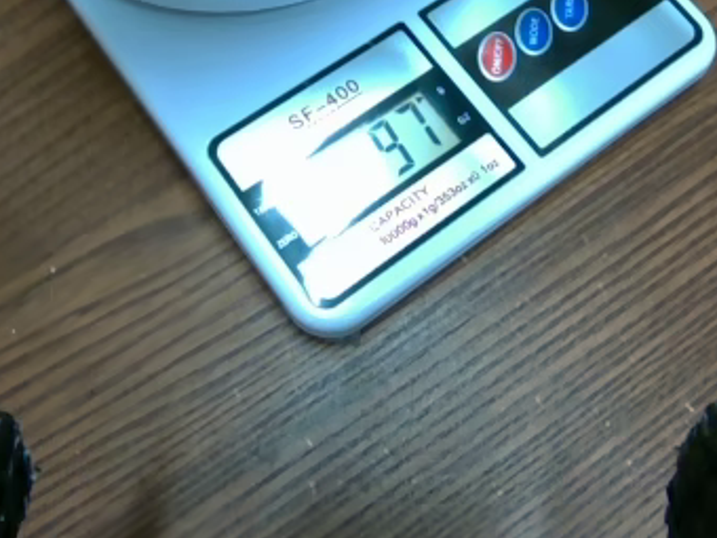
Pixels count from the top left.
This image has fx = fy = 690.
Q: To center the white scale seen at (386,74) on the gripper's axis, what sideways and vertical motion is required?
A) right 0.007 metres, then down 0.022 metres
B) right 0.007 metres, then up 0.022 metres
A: B
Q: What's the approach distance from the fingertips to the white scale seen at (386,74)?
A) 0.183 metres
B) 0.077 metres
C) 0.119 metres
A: C
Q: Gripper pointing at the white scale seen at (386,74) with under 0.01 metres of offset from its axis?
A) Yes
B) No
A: B
